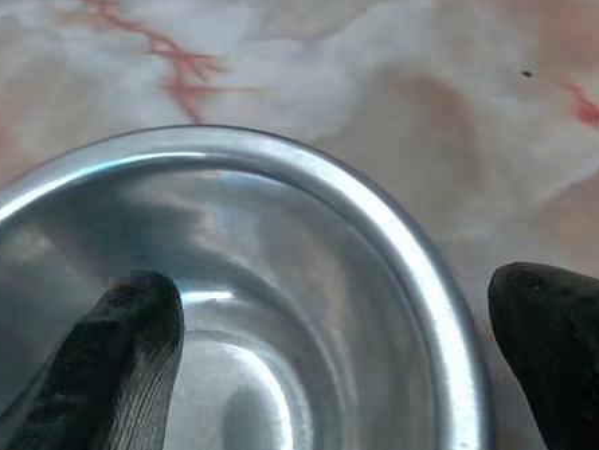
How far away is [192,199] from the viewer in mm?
127

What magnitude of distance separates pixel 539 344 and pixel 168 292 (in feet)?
0.200

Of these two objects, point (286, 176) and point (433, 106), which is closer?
point (286, 176)

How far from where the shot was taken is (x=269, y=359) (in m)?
0.130

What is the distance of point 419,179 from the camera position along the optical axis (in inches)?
6.42

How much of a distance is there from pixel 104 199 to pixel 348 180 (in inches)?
2.26

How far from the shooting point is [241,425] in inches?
4.87

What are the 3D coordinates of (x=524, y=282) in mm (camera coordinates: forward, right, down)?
(93, 38, 10)

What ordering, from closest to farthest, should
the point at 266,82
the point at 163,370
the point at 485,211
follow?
the point at 163,370
the point at 485,211
the point at 266,82

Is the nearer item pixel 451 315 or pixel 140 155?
pixel 451 315

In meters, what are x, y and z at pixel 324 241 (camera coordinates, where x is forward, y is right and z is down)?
(0.117, 0.005, 0.004)

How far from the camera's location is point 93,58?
0.226 m

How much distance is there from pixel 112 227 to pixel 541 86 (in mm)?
137

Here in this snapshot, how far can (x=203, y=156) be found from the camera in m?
0.122

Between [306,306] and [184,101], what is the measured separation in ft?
0.353

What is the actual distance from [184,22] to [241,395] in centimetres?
16.5

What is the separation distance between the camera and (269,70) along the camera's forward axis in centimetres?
20.2

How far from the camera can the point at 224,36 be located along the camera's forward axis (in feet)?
0.718

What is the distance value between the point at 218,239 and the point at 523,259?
7.9 cm

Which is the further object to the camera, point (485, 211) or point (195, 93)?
point (195, 93)

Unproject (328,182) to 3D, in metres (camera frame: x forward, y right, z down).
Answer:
(0.116, 0.006, -0.009)

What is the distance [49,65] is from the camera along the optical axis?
229mm

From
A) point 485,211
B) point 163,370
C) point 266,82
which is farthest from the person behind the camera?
point 266,82
